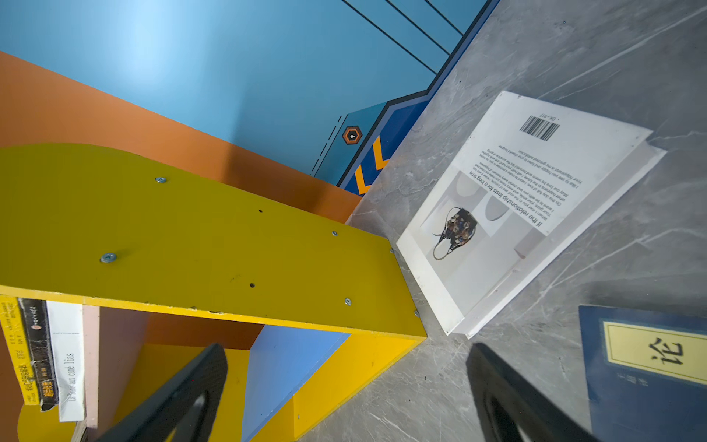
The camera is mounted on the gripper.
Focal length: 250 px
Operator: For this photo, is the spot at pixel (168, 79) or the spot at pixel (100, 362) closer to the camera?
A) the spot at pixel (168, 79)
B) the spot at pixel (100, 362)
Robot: B
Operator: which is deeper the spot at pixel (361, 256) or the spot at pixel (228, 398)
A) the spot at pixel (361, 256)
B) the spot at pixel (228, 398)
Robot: B
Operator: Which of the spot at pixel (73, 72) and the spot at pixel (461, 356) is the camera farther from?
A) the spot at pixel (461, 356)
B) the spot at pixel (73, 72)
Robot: B
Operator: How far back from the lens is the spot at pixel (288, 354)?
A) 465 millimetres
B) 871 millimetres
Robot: A
